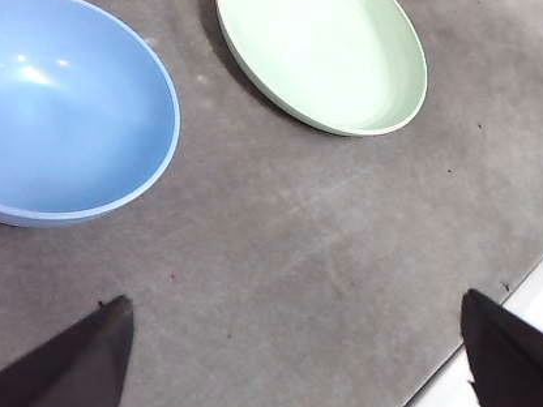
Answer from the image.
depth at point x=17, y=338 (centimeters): 30.3
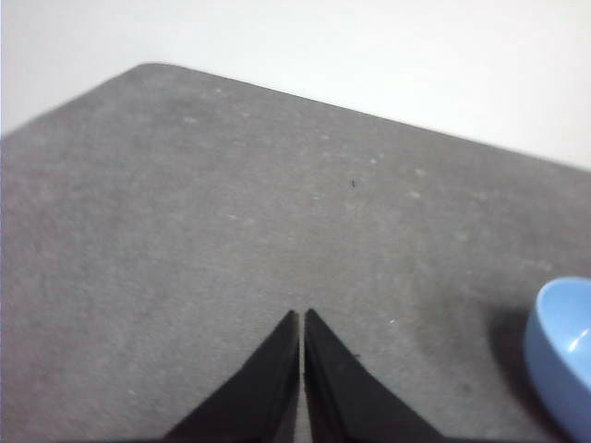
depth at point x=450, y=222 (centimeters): 45.4
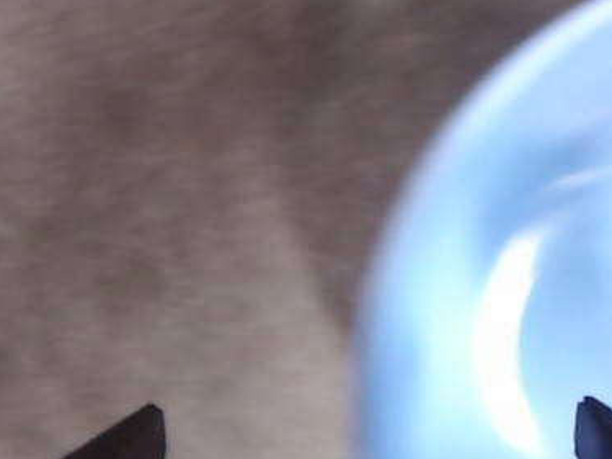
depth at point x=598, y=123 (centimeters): 13.1
